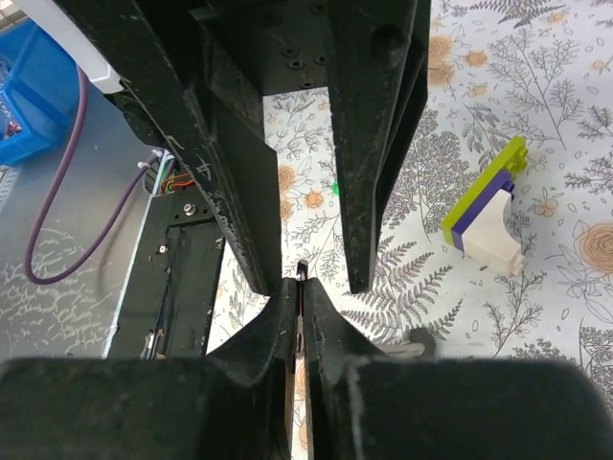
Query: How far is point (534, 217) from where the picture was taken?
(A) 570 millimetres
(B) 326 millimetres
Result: (B) 326 millimetres
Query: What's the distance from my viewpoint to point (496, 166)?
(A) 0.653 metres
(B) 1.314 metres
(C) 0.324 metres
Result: (C) 0.324 metres
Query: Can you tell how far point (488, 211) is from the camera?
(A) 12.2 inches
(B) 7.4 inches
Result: (A) 12.2 inches
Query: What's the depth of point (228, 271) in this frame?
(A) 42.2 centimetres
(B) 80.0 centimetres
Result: (A) 42.2 centimetres
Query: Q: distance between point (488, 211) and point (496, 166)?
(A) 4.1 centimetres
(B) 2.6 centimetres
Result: (A) 4.1 centimetres
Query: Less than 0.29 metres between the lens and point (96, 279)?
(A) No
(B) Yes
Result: (A) No
